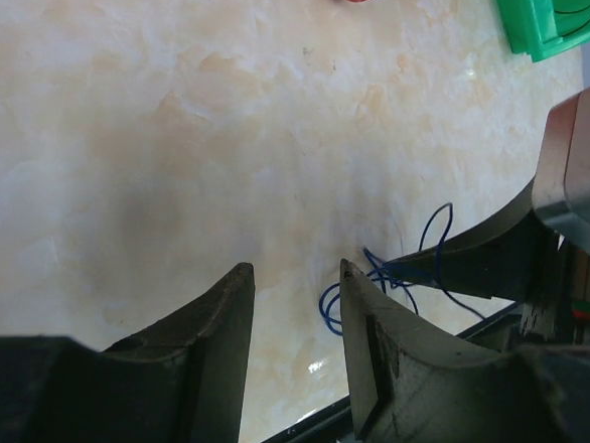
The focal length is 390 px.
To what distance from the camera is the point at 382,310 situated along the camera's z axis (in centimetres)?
9.6

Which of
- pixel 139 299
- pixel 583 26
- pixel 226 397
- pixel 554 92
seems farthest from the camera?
pixel 554 92

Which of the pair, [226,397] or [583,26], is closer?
[226,397]

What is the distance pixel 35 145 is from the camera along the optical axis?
131mm

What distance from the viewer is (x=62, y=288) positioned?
134mm

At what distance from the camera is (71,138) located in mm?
138

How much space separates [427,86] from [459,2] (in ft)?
0.353

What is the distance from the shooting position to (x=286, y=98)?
206 millimetres

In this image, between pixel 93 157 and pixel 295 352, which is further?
pixel 295 352

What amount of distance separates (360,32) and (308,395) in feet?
0.718

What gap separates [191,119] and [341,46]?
4.58 inches

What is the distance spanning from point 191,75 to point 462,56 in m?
0.269

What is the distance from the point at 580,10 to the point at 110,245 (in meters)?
0.573

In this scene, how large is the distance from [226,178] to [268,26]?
84mm

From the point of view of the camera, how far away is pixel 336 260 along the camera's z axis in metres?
0.225

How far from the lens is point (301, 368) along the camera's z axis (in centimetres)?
20.5

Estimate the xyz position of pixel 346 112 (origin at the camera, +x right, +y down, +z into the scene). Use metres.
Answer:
(0.031, -0.066, 0.237)

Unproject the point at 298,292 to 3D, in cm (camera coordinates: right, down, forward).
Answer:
(0.2, 3.7, 20.5)

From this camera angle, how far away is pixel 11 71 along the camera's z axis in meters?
0.127

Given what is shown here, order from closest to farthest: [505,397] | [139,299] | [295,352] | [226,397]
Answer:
[505,397] → [226,397] → [139,299] → [295,352]

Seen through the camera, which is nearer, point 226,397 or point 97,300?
point 226,397

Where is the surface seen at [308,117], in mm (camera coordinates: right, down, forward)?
(7, -57, 216)

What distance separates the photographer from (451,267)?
0.684 ft
